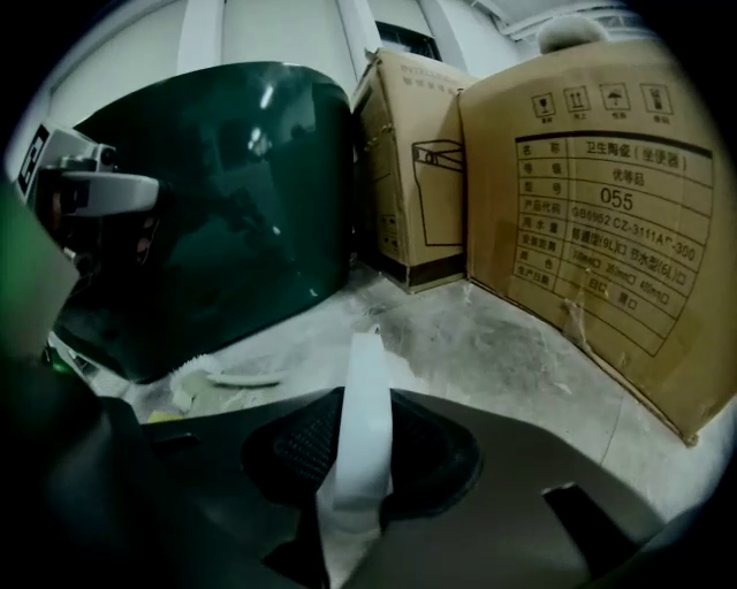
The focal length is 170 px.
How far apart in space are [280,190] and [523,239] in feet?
1.417

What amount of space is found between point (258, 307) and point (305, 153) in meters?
0.318

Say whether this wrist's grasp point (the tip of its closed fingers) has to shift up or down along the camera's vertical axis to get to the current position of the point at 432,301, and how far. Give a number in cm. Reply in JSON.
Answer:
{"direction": "up", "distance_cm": 4.2}

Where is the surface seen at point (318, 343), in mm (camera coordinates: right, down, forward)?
(-91, 83, 299)

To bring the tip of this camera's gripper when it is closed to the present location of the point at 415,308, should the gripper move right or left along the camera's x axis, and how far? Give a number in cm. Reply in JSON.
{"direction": "right", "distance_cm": 10.1}

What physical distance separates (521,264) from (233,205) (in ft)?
1.646

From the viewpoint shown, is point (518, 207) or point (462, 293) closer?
point (518, 207)

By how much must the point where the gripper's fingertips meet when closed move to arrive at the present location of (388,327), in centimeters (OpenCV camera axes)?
(4.2, 0.2, 20.4)

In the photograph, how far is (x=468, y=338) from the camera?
0.250m

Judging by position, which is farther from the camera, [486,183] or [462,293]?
[462,293]

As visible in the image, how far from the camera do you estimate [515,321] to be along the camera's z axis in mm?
255

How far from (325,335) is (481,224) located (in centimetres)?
38.7

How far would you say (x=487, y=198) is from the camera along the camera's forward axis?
0.271 meters

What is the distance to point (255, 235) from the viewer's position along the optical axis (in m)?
0.266

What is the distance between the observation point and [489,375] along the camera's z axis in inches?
7.30

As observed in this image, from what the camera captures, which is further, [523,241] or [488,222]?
[488,222]

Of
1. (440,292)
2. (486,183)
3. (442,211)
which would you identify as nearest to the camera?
(486,183)

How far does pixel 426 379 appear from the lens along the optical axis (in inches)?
8.02

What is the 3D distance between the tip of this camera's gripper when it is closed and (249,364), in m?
0.272

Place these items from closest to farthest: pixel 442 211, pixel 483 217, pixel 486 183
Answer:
1. pixel 486 183
2. pixel 483 217
3. pixel 442 211

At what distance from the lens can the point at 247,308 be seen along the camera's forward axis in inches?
12.27

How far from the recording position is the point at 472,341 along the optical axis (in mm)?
244

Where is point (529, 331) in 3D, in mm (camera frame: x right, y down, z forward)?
(267, 59, 227)

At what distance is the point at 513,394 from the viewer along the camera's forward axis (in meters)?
0.155

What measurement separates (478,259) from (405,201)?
208 mm

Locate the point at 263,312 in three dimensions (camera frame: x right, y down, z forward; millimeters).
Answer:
(-227, 33, 338)

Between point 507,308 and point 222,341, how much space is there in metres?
0.593
